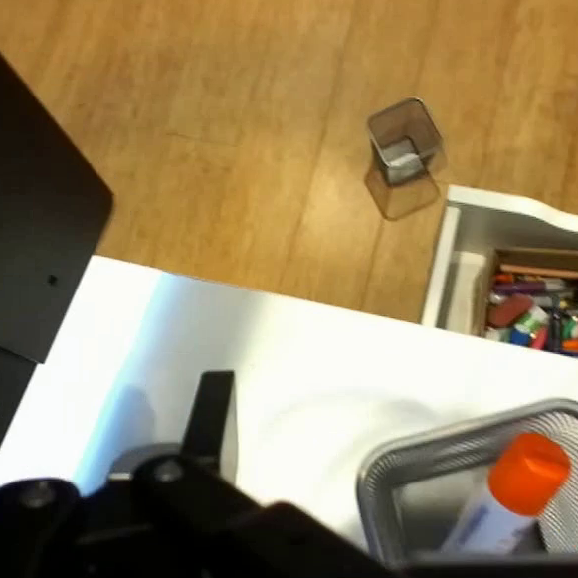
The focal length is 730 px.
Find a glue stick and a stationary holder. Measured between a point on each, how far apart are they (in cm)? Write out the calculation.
Glue stick: pixel (499, 514), depth ~ 30.5 cm
Stationary holder: pixel (406, 141), depth ~ 118.0 cm
Gap across the image ~ 38.1 cm
Depth gap = 118.0 - 30.5 = 87.5 cm
Straight-line distance = sqrt(gap across the image**2 + depth gap**2) = sqrt(38.1**2 + 87.5**2) = 95.4 cm
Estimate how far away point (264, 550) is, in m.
0.090
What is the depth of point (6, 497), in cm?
10.7
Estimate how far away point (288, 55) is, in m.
1.297
